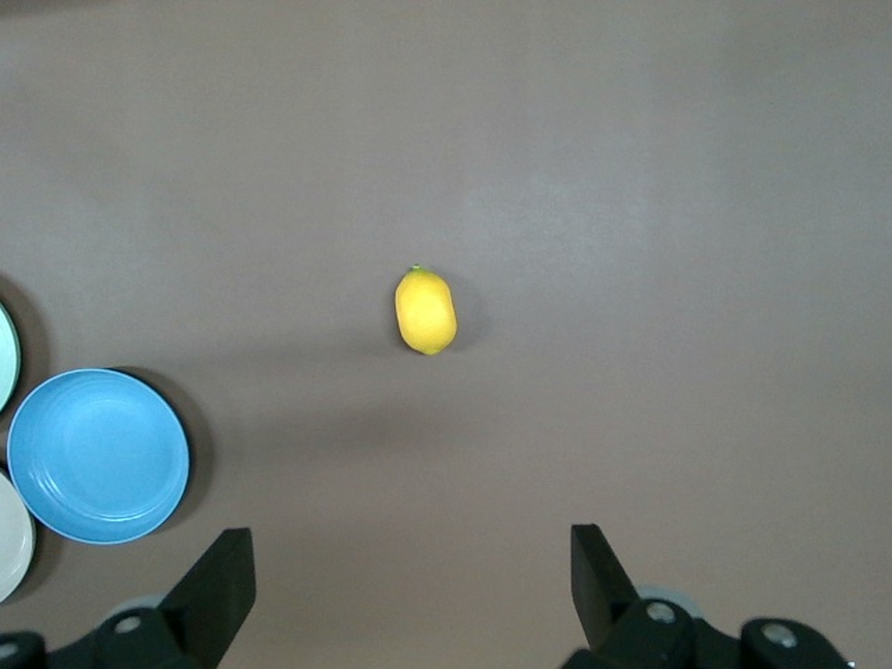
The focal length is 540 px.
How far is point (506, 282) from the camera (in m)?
0.58
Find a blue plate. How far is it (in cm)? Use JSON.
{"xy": [98, 453], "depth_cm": 59.7}
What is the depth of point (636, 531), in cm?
61.0
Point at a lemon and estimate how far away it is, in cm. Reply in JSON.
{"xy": [425, 312], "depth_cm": 52.1}
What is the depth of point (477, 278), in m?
0.58
